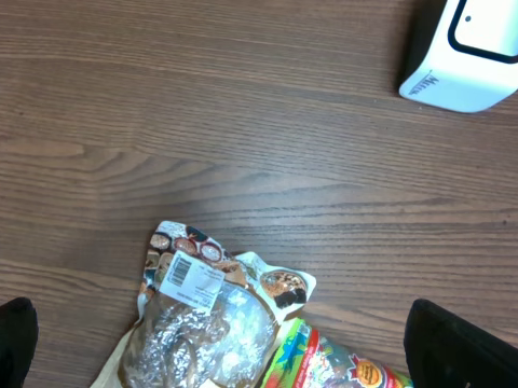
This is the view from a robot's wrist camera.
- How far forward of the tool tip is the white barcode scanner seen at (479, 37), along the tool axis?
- Approximately 25.5 centimetres.
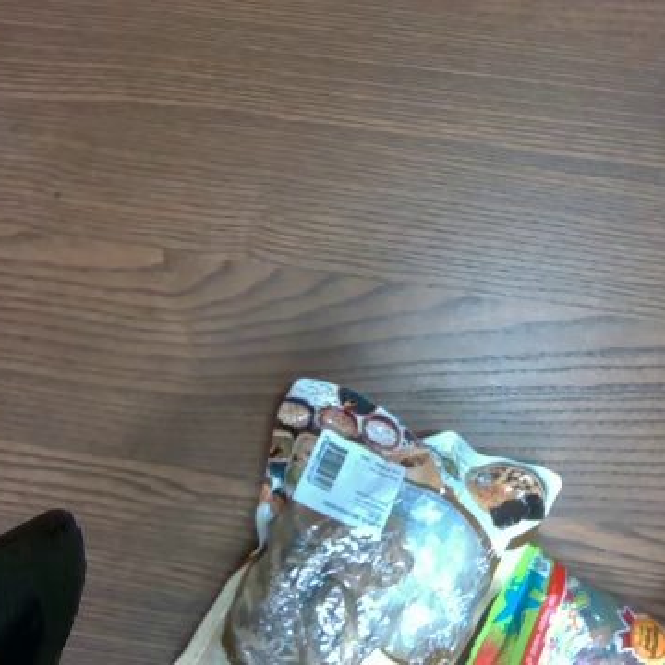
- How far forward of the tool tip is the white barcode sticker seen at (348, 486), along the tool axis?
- Approximately 17.0 centimetres.
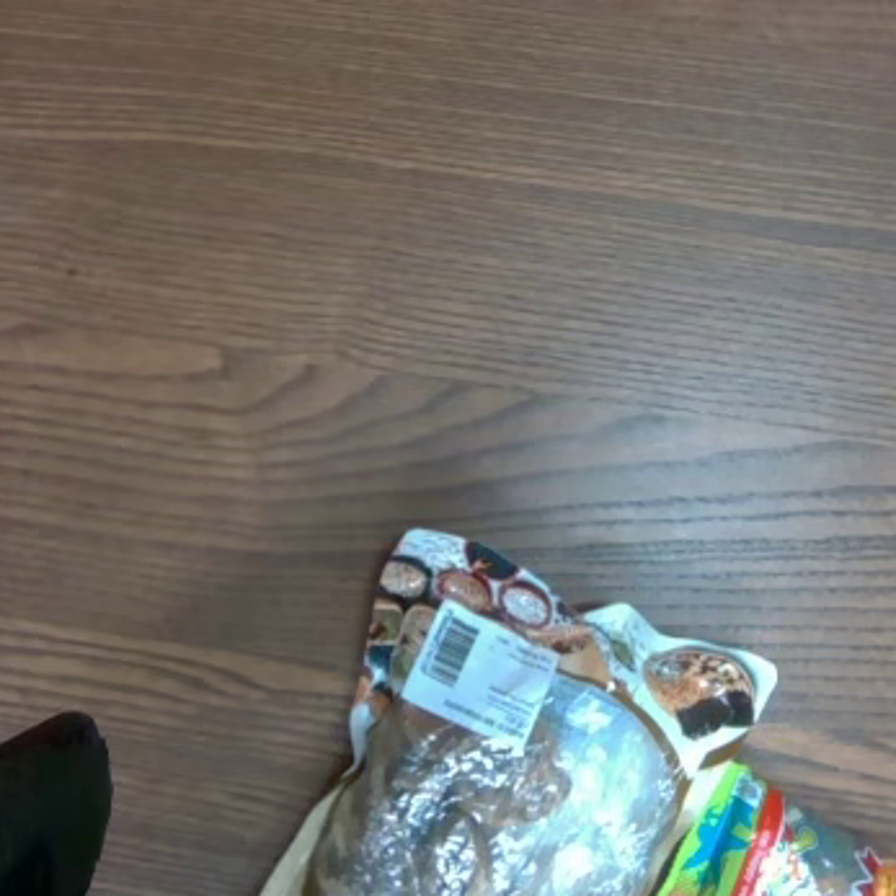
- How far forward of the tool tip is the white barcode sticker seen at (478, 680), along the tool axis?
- Approximately 16.9 centimetres.
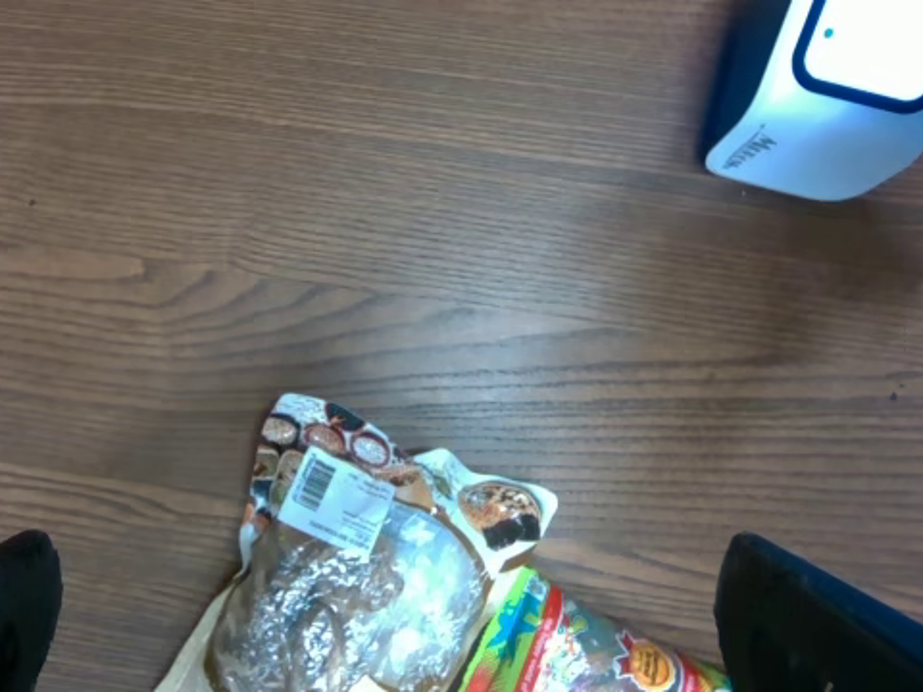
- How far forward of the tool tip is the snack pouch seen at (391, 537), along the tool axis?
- Approximately 16.1 centimetres.
